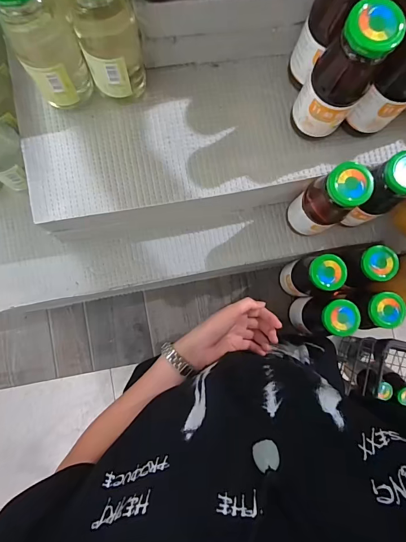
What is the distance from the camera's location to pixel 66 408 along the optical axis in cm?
140.6

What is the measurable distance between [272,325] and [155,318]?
0.721ft

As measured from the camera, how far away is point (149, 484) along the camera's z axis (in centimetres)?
26.8

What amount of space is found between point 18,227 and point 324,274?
44.8cm

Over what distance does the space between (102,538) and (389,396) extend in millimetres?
807

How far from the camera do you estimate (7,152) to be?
0.431 meters

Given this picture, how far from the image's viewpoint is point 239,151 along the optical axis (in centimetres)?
45.0

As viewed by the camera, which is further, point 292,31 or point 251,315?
point 251,315

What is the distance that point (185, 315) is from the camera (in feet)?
2.029

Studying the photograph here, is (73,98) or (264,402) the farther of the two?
(73,98)

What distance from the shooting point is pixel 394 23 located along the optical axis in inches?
11.51

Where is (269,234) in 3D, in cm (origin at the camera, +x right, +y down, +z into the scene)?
(10.3, -5.7, 54.4)

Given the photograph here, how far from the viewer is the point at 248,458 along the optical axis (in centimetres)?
27.8

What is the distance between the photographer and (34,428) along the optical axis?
1384 mm

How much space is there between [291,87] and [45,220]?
355mm

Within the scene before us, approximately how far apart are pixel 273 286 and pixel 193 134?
304 millimetres

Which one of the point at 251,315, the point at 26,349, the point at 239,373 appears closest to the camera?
the point at 239,373

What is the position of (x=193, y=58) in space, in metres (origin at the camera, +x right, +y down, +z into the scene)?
(-0.012, -0.269, 0.442)

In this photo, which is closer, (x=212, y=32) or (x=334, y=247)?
(x=212, y=32)

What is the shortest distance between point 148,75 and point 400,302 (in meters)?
0.445

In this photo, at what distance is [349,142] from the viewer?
0.456 meters

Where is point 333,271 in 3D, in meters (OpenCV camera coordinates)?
(0.175, 0.001, 0.469)

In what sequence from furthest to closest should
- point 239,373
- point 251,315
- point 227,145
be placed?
1. point 251,315
2. point 227,145
3. point 239,373
